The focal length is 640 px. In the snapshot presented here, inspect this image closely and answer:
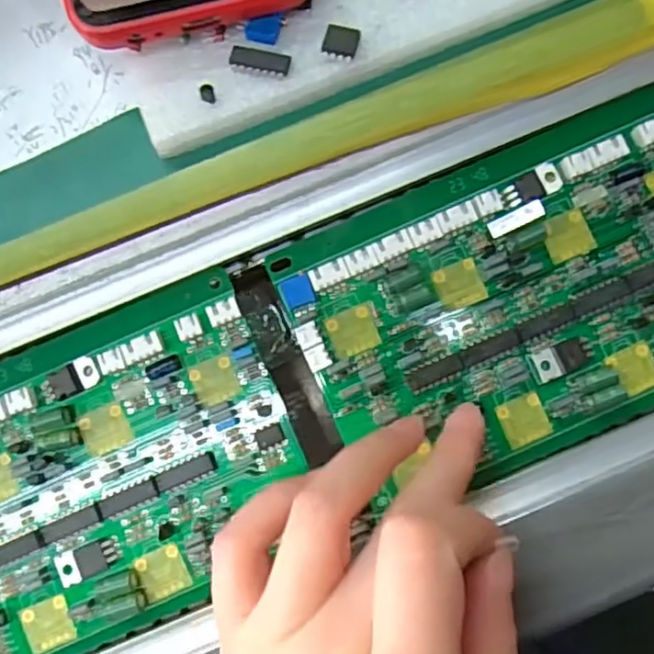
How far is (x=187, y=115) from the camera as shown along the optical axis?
0.658 feet

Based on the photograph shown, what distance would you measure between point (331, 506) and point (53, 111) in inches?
6.36

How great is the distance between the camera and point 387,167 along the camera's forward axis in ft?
0.696

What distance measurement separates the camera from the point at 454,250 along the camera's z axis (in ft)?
0.710

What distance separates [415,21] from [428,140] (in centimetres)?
3.7

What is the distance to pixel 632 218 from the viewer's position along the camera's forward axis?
21.6 centimetres

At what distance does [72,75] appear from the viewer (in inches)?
8.53

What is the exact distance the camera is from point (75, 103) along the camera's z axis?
21.5 centimetres

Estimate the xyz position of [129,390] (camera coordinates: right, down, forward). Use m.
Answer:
(-0.067, 0.021, 0.214)

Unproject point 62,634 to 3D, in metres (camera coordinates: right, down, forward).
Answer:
(-0.086, 0.100, 0.207)

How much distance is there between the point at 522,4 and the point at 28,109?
16.8cm

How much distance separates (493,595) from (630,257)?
0.122m

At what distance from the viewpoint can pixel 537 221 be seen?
0.209 m

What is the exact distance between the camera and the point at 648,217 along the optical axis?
215 mm

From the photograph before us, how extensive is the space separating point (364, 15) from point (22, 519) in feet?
0.651

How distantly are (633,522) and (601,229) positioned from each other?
3.77 inches

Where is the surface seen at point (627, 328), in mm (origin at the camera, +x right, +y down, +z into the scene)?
(100, 0, 212)

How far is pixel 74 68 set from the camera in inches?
8.53
